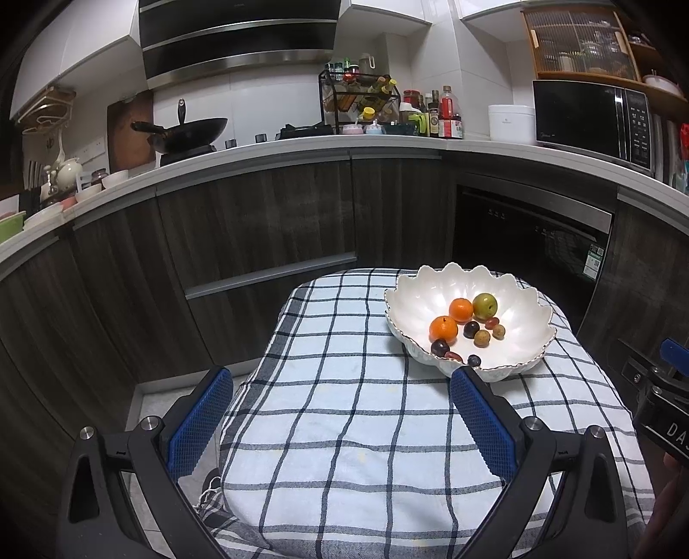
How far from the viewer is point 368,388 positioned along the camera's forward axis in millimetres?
334

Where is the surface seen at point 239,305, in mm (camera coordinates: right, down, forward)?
(-333, 39, 822)

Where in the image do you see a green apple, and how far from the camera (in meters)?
[485, 305], 0.406 meters

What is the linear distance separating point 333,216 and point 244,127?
72.3 cm

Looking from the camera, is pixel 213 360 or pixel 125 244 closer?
pixel 125 244

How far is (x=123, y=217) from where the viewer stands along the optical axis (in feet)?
1.816

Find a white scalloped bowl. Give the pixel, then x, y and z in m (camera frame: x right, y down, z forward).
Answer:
[413, 296], at (0.129, 0.006, 0.464)

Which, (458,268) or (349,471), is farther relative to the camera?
(458,268)

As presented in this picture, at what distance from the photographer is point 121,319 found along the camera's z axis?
0.672 m

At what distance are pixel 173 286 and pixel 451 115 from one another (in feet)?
3.879

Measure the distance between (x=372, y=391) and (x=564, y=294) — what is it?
618 millimetres

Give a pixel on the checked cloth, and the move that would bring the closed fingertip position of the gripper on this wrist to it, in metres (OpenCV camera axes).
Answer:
(344, 430), offset (0.004, 0.124, 0.147)

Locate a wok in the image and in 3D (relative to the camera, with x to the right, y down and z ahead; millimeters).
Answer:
(189, 130), at (-507, -541, 651)

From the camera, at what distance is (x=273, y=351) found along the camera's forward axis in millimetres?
396

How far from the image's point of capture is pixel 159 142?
2.140 feet

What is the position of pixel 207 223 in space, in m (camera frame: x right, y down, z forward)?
(-0.385, -0.201, 0.673)

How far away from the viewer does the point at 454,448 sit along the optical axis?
23.8cm

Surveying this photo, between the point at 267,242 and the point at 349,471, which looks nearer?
the point at 349,471

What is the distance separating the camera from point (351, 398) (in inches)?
12.62

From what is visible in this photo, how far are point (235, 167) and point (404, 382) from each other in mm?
666

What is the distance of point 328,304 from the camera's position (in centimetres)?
51.8
